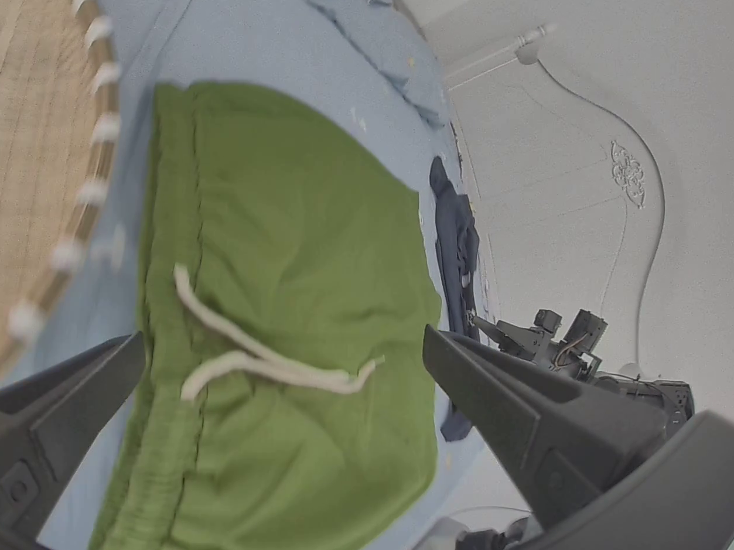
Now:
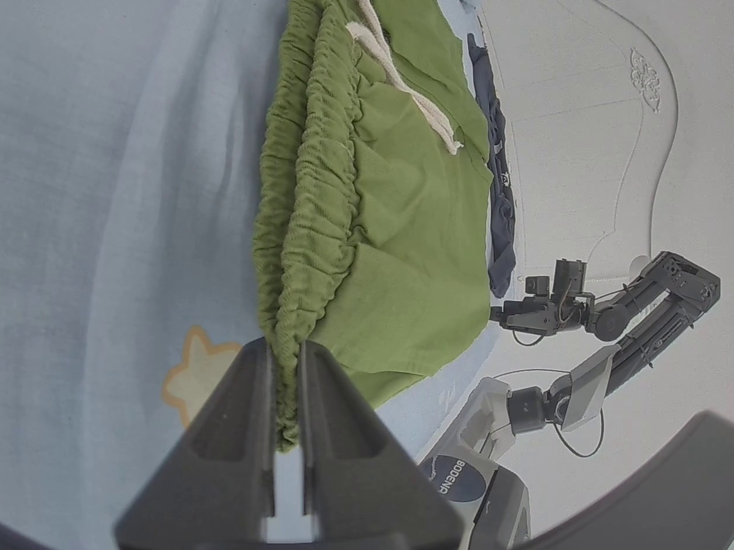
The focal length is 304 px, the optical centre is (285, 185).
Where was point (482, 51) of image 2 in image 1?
[447, 182]
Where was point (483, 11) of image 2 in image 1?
[457, 118]
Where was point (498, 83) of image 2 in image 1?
[473, 194]
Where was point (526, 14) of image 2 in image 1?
[501, 115]
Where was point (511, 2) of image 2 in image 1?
[486, 103]
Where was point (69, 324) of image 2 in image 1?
out of view
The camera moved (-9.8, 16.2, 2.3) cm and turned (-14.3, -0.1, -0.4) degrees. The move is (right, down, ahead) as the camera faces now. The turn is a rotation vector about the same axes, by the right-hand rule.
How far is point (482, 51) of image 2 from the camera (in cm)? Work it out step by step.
In image 1: (447, 182)
Lens distortion: too large to triangulate
Estimated depth ≈ 63.3 cm
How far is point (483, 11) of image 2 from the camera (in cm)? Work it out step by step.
In image 1: (457, 118)
Lens distortion: too large to triangulate
Estimated depth ≈ 103.4 cm
